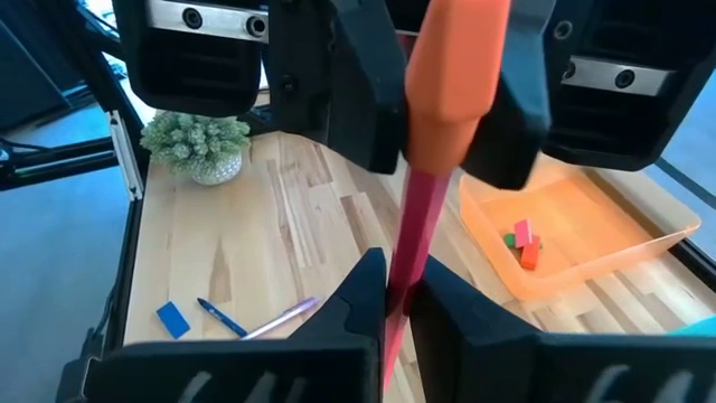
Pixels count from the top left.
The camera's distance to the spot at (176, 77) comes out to 0.131m.
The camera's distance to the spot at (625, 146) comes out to 0.132m.
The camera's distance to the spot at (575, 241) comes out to 0.517m.
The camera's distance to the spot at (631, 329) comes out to 0.429m.
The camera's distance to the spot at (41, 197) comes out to 1.861m.
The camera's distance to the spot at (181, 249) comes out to 0.535m.
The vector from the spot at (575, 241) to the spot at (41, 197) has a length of 2.400m.
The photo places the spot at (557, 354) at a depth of 0.036m.
